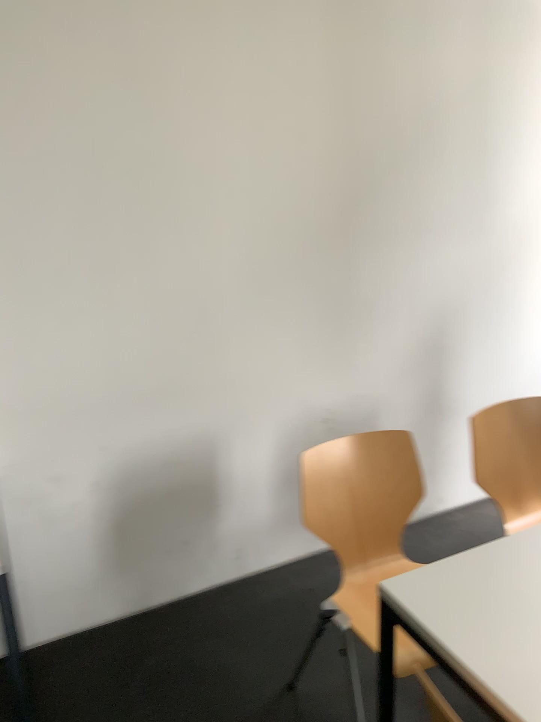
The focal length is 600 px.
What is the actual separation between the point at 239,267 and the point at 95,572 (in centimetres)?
127

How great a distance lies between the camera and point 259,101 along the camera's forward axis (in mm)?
2129

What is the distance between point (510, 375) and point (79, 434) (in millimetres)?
2038

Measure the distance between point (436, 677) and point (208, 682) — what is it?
75 cm

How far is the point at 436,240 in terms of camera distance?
2.62 m

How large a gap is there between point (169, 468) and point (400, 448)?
0.88 m

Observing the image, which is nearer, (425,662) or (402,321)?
(425,662)

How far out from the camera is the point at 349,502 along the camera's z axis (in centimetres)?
190

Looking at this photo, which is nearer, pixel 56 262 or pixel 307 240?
pixel 56 262

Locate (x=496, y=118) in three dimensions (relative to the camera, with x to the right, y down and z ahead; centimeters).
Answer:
(99, -102, 261)

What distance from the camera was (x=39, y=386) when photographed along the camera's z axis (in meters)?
2.01

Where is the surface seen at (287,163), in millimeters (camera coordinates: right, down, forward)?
(67, -705, 2232)

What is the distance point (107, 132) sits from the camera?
6.32 ft

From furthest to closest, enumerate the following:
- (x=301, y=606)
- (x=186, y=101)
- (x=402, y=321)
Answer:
(x=402, y=321) → (x=301, y=606) → (x=186, y=101)

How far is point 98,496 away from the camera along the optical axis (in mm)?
2193

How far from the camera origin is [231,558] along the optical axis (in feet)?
8.27

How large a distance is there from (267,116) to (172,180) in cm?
43

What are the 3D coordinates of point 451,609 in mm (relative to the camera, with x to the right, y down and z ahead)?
(379, 534, 1251)

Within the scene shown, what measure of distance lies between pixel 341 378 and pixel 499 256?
970mm

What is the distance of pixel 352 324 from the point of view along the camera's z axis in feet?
8.28

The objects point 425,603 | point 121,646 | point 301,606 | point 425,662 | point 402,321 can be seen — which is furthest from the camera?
point 402,321

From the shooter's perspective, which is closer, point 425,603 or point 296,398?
point 425,603

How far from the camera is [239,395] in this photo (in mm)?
2363
